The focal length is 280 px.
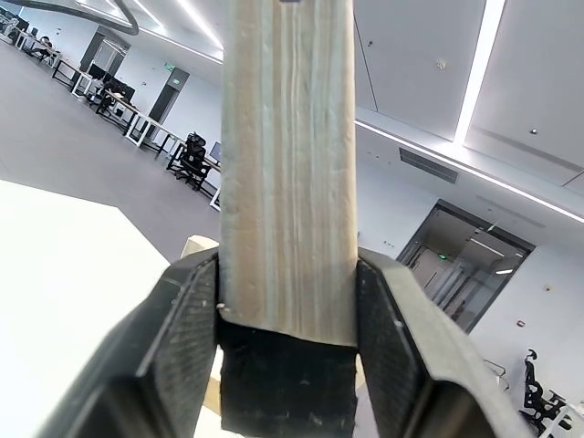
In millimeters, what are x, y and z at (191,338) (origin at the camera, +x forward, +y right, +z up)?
(65, -23, -25)

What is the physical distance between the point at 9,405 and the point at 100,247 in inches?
14.43

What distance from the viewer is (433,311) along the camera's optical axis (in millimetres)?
60

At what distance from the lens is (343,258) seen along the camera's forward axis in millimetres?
83

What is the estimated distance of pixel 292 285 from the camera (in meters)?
0.081

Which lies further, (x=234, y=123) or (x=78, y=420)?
(x=234, y=123)

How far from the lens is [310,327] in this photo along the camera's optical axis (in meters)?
0.080

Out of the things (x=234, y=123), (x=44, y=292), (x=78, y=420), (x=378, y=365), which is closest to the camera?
(x=78, y=420)

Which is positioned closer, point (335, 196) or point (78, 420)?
point (78, 420)

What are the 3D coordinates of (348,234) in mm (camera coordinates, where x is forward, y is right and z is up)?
(84, 17, 0)

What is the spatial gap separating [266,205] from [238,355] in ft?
0.149

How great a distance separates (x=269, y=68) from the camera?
85mm

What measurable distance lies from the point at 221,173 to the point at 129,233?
2.315 feet

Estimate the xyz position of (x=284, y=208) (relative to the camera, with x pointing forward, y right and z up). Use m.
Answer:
(0.084, -0.002, 0.008)

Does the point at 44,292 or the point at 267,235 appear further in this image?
the point at 44,292

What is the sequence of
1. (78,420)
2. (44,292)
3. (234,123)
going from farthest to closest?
(44,292) > (234,123) > (78,420)

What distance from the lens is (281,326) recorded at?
3.14 inches

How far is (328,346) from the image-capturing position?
82 mm

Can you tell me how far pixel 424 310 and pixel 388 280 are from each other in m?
0.011

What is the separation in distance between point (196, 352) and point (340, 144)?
2.78 inches

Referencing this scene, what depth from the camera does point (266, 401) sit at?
0.269 ft

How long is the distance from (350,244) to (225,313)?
0.042 meters

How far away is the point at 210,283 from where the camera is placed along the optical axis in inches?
3.06
